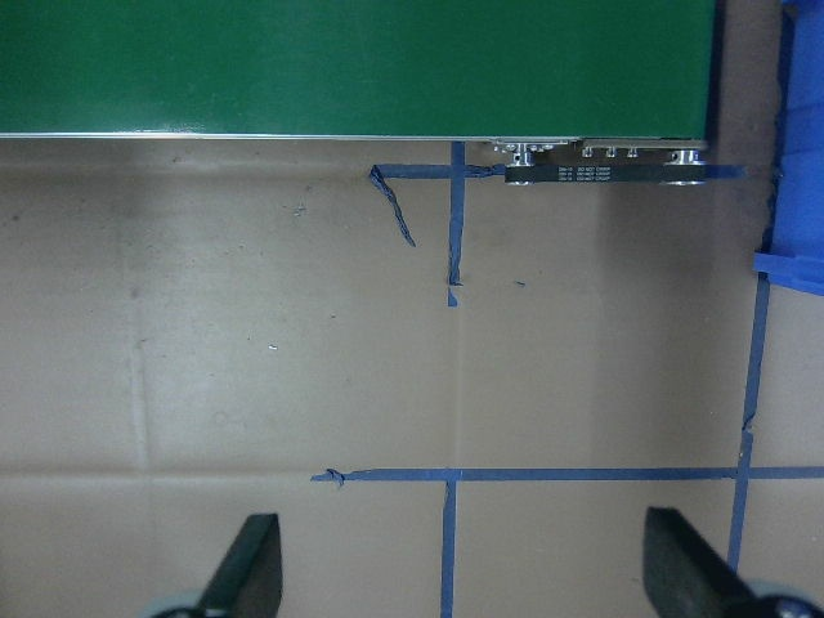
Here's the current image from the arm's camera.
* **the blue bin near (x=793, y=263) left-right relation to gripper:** right
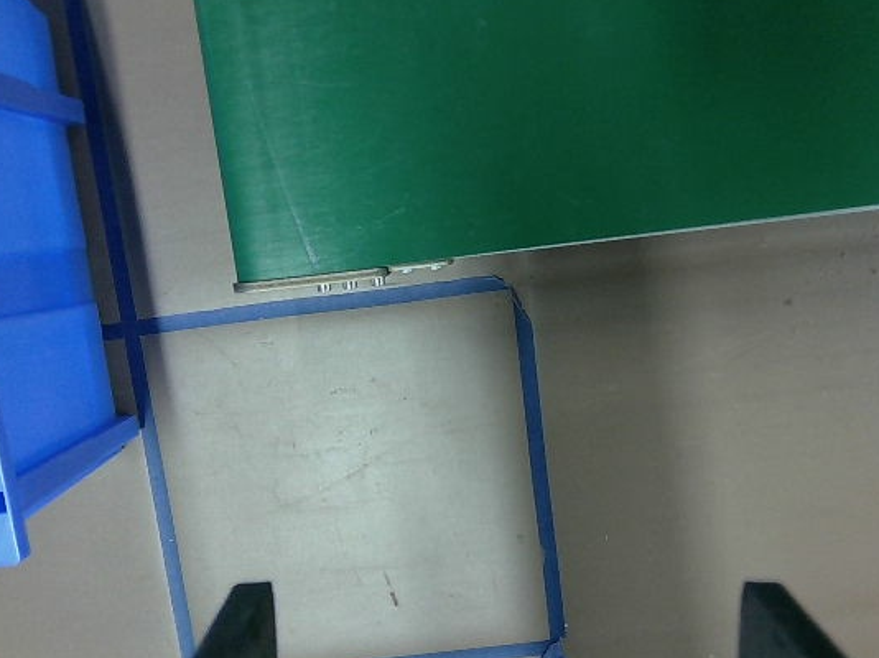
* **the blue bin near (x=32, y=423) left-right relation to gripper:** left
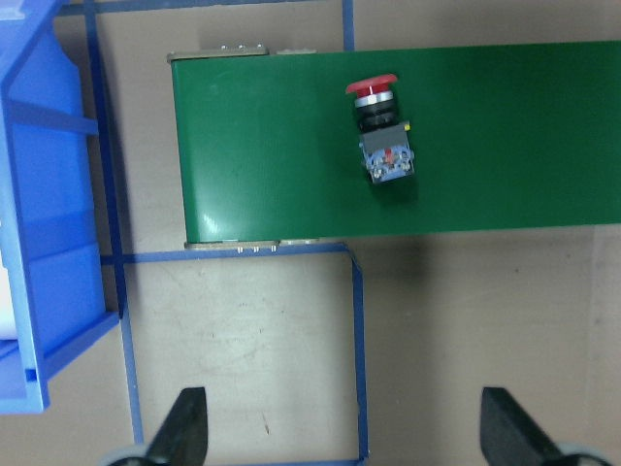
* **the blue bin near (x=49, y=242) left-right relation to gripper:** left
